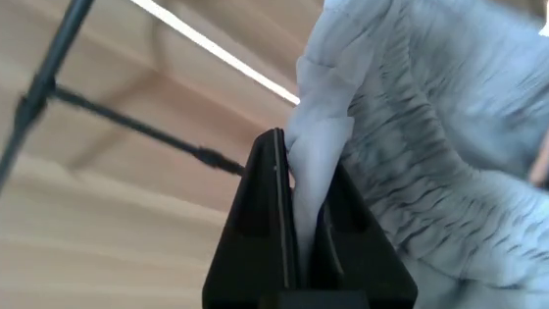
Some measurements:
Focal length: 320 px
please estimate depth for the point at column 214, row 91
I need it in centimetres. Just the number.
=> 78.8
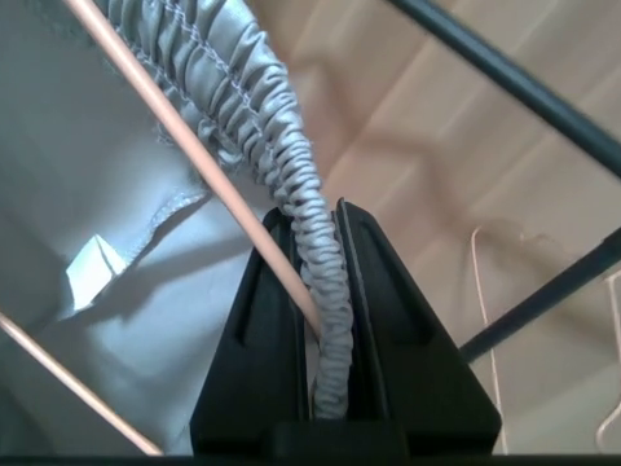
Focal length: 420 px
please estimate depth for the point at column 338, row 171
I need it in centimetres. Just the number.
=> 68.2
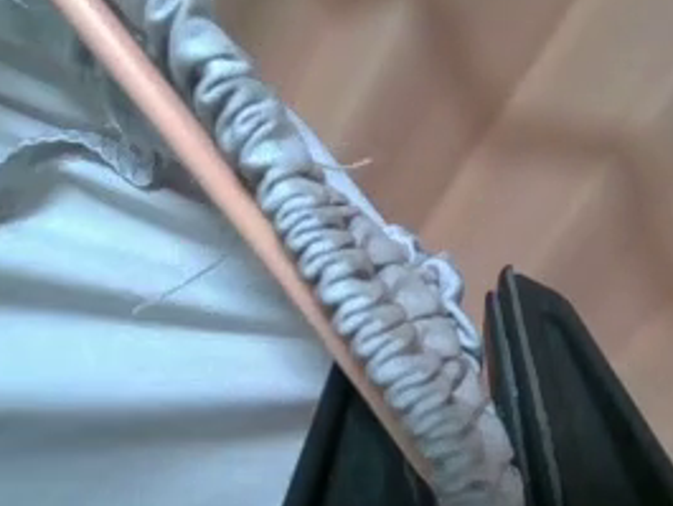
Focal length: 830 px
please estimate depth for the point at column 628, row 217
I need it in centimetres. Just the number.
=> 61.1
